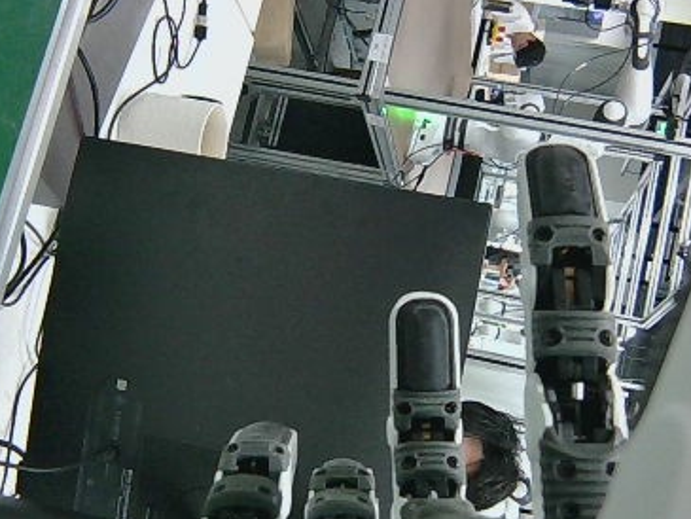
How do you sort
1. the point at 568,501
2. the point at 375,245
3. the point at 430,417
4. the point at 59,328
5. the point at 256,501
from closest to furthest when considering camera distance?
the point at 568,501 < the point at 256,501 < the point at 430,417 < the point at 375,245 < the point at 59,328

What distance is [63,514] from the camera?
58.1 cm

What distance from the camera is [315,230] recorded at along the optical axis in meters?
0.622

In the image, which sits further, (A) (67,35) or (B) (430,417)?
(A) (67,35)

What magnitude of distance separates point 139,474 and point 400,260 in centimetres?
25.3

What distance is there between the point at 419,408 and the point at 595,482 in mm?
63

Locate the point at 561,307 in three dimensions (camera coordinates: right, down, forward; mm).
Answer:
(46, 10, 185)

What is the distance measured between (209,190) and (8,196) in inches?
14.57

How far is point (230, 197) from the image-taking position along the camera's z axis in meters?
0.638

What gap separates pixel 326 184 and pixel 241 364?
0.143 metres

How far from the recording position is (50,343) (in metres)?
0.666

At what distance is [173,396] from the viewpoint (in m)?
0.644

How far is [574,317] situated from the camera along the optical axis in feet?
0.604

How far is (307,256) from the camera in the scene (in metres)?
0.623

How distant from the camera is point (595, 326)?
0.183 m

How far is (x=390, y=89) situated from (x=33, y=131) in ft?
6.978

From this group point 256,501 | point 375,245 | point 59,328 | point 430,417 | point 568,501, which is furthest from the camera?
point 59,328

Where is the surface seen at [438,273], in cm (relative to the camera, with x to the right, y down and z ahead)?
(6.4, 1.0, 60.3)

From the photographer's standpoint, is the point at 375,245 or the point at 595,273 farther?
the point at 375,245

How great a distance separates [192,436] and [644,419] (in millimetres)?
583

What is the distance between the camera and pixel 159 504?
0.645 m

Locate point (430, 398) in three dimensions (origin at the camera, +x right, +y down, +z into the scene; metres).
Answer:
(0.022, 0.036, 0.228)

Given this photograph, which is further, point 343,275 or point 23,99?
point 343,275
